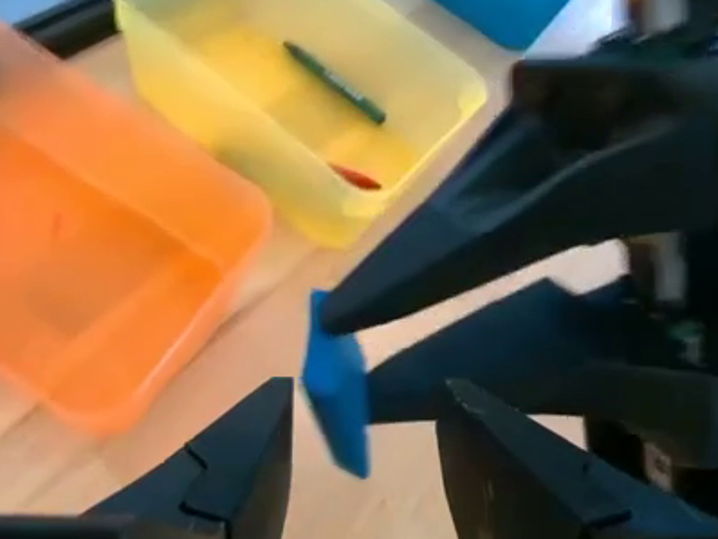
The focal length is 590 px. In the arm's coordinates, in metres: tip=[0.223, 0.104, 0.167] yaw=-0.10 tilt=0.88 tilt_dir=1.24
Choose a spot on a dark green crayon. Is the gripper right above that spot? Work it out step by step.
Dark green crayon: at (334, 83)
Going straight down, the gripper lands at: (230, 534)
Offset right in the picture ≈ 0.049 m
Offset up in the picture ≈ 0.286 m
Picture right, in the arm's axes = (cos(yaw), sin(yaw)) = (cos(-0.10), sin(-0.10)) = (0.995, -0.100)
Picture up, in the arm's axes = (-sin(yaw), cos(yaw)) = (0.100, 0.995)
Move = offset right · picture right + offset up · picture up = 0.049 · (0.995, -0.100) + 0.286 · (0.100, 0.995) = (0.077, 0.280) m
Target = tip + move = (0.223, 0.104) + (0.077, 0.280) = (0.300, 0.384) m
Distance to move = √(0.077² + 0.280²) = 0.290 m
Lined up (within 0.02 m)? 0.290 ≥ 0.02, so no
